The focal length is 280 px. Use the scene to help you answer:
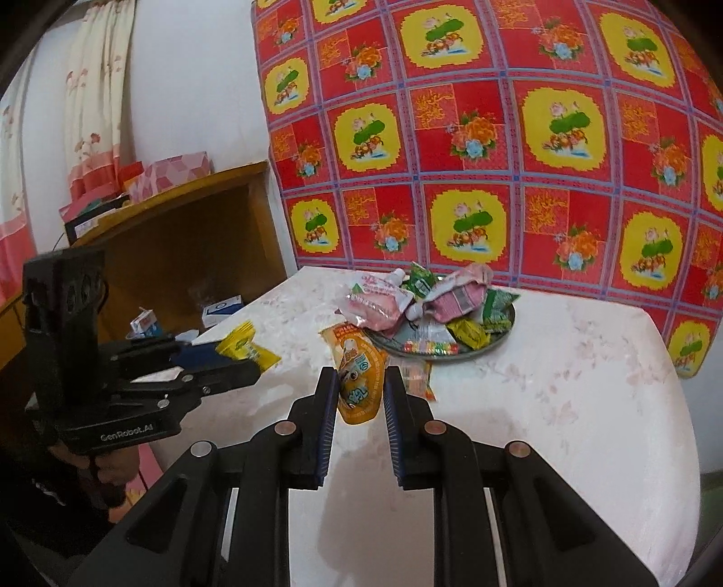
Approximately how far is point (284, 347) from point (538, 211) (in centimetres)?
36.2

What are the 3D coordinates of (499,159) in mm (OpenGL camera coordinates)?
(175, 184, -290)

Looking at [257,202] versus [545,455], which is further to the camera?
[257,202]

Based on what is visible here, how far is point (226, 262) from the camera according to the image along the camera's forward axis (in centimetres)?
67.0

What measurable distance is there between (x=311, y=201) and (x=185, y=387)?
439mm

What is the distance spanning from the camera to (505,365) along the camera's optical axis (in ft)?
0.734

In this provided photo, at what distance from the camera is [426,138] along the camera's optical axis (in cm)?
32.6

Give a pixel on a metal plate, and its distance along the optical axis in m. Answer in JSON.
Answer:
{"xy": [502, 339], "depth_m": 0.232}

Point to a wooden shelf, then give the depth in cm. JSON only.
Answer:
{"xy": [181, 244], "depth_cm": 61.1}

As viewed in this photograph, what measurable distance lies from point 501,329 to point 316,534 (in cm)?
22.7

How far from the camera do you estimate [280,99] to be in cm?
39.3

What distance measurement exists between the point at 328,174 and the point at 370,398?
0.420 m

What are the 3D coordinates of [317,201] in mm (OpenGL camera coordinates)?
(-81, 185, -479)

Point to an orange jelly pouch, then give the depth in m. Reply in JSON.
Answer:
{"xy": [357, 375], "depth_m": 0.119}

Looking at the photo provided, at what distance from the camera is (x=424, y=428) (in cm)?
7.6

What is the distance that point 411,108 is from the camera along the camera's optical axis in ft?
1.018

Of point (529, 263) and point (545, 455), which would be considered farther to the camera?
point (529, 263)

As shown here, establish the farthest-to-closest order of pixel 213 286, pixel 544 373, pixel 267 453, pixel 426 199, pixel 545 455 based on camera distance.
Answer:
pixel 213 286 → pixel 426 199 → pixel 544 373 → pixel 545 455 → pixel 267 453

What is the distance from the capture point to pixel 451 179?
340 millimetres

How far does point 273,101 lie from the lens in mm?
402
